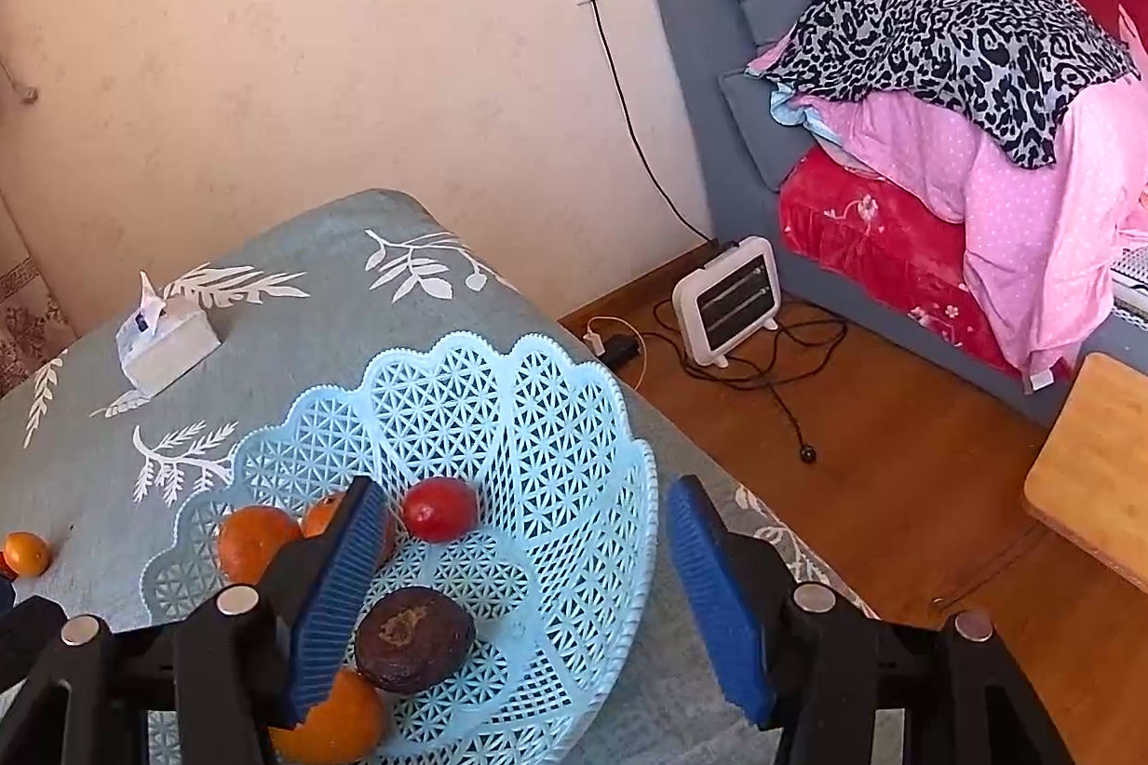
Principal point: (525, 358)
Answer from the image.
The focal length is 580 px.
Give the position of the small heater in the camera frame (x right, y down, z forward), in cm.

(51.8, -11.4, 134.5)

